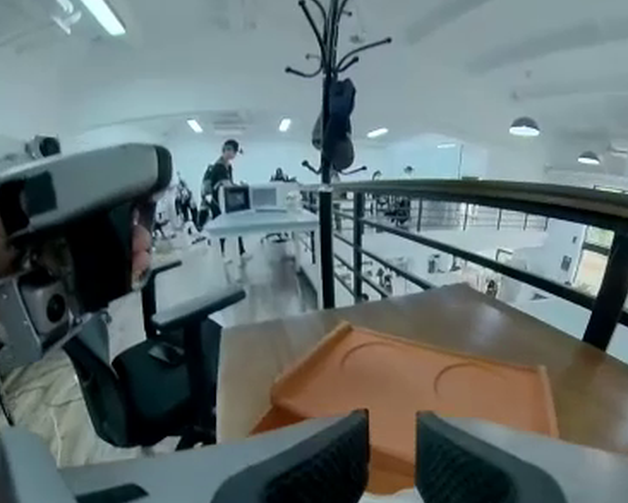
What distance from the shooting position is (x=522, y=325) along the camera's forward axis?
14.25 inches

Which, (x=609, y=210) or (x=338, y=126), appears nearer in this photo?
(x=609, y=210)

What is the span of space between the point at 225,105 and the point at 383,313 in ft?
15.838

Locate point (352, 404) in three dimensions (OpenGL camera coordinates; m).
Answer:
(0.025, -0.118, -0.180)

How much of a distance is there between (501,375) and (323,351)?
0.170 m

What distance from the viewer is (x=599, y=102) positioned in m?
3.156

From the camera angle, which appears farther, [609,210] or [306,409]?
[609,210]

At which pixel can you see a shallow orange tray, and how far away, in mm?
(421, 381), 190 mm

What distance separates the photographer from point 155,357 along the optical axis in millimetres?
755

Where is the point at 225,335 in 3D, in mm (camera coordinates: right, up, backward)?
(-141, -126, -401)

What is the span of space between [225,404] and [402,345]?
0.202m

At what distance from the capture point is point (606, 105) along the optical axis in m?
3.094

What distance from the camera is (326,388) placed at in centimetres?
19.9

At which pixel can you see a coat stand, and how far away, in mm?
(332, 100), 815 mm

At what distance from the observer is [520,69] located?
3657 millimetres

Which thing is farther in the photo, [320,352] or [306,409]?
[320,352]

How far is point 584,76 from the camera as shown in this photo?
2.851 meters

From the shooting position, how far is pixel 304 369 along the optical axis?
21.4cm

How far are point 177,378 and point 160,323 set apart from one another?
0.272 metres

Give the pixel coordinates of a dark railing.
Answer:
(609,244)
